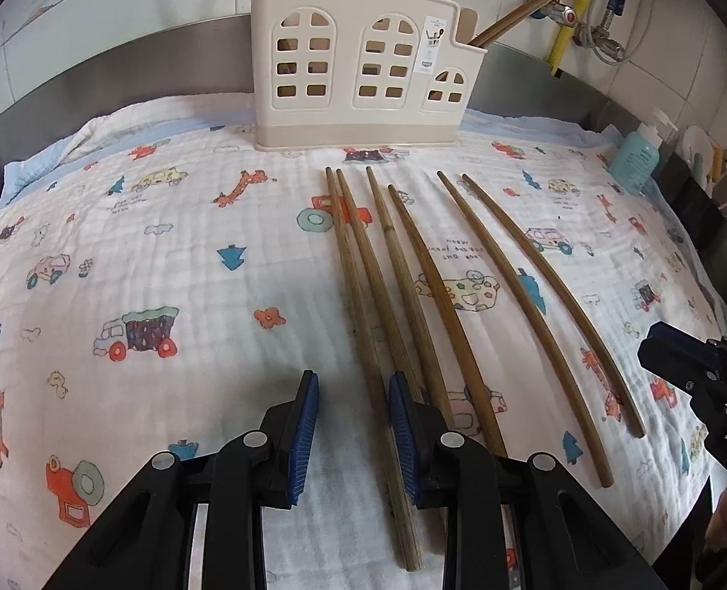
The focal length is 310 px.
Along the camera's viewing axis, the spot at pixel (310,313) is 15 cm out.
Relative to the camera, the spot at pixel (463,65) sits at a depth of 20 cm.
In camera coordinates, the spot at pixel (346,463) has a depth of 11 cm.
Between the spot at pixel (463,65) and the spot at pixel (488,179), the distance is 11 cm.
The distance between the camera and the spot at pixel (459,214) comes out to 20 cm.
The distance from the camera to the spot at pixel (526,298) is 16 cm.
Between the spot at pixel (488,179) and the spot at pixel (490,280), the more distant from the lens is the spot at pixel (488,179).
